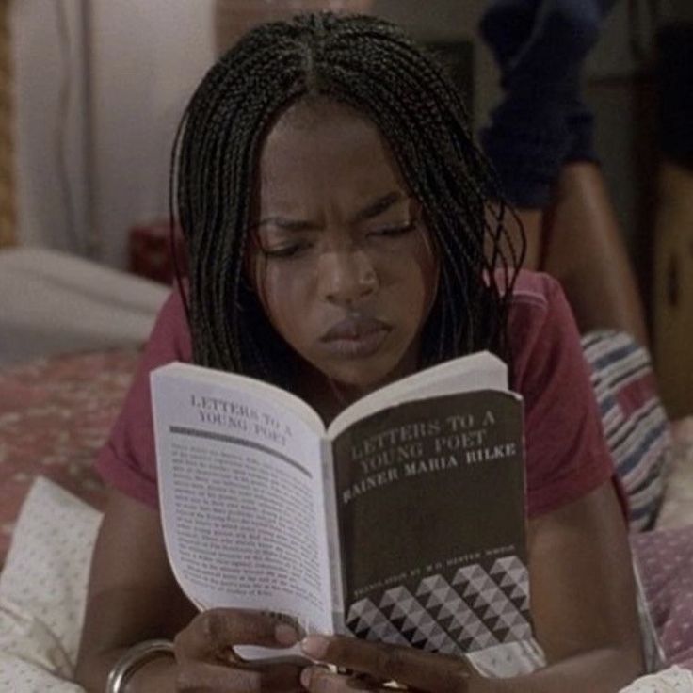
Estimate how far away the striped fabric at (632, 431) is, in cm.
249.5
